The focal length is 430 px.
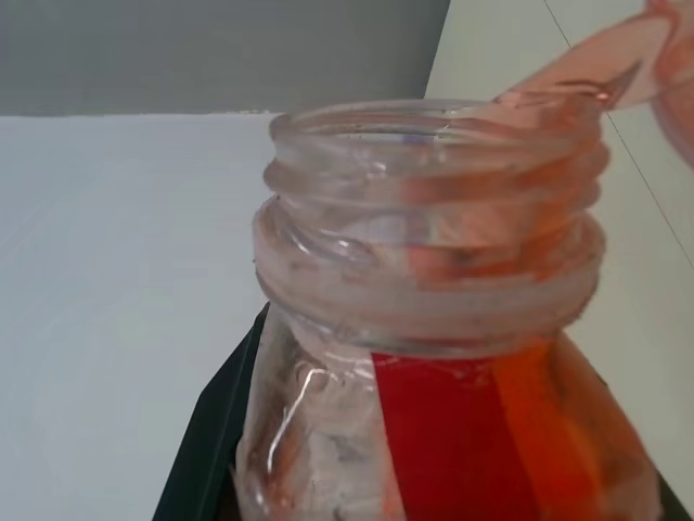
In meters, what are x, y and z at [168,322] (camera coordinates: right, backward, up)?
(-0.245, -0.587, -0.084)

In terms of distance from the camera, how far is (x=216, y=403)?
0.074 meters

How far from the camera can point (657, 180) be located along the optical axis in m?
0.257

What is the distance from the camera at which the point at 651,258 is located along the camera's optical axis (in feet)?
0.865

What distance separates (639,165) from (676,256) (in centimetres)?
6.2

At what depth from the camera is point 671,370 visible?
0.253 m

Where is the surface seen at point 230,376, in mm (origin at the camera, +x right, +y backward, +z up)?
(-21, -76, -20)

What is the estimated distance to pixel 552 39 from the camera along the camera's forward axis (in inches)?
13.77

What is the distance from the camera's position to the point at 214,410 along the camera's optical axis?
2.87 inches

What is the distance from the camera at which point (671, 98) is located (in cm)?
24.4

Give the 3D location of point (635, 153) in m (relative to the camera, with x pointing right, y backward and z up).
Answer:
(0.185, -0.270, 0.069)

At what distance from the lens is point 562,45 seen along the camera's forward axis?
0.335m

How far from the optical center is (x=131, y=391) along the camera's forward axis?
537 millimetres
